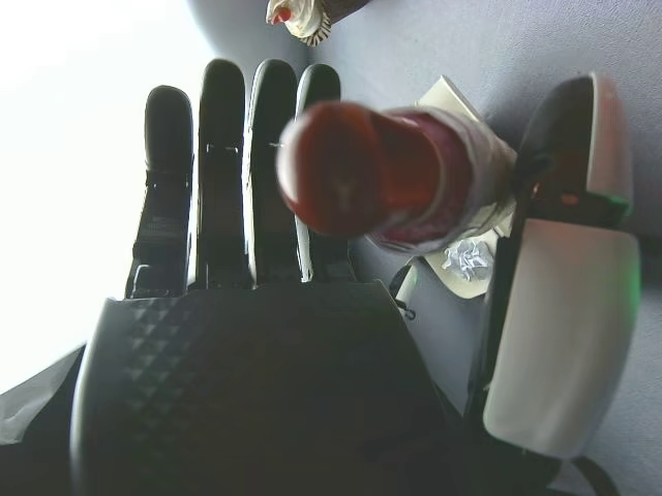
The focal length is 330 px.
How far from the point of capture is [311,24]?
240mm
